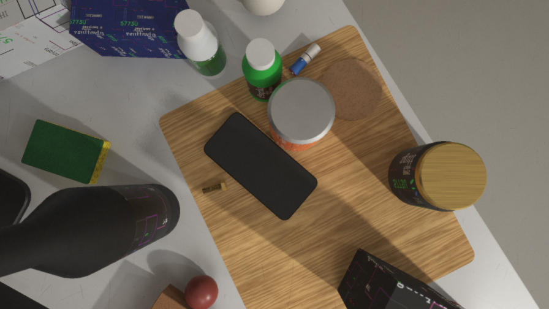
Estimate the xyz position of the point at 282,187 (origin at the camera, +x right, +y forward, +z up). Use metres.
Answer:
(0.010, 0.472, -0.044)

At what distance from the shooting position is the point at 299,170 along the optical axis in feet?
1.554

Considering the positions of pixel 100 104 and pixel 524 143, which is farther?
pixel 524 143

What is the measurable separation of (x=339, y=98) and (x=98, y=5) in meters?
0.322

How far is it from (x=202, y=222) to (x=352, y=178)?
0.213 metres

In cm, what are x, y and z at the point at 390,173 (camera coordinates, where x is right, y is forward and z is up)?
(15.4, 46.3, -2.6)

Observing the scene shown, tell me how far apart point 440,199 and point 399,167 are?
0.072 metres

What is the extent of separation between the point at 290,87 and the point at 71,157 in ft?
1.001

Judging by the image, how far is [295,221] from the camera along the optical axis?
47.7 cm

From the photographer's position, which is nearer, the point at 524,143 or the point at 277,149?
the point at 277,149

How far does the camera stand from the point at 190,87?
1.612 ft

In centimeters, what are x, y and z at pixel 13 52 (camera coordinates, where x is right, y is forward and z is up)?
(-33.3, 44.6, 13.0)

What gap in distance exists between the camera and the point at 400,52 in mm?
1348

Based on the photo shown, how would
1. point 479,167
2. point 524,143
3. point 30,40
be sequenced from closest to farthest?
point 479,167
point 30,40
point 524,143

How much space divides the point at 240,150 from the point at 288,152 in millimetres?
66

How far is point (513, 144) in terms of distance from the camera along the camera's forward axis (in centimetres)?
132.0

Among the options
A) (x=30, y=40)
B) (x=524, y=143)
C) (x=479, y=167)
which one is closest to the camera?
(x=479, y=167)

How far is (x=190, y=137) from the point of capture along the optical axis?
1.595 feet

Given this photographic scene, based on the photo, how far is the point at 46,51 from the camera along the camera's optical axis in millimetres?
473

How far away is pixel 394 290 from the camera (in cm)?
31.8

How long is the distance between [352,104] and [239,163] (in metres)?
0.175

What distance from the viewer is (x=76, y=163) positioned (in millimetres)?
460
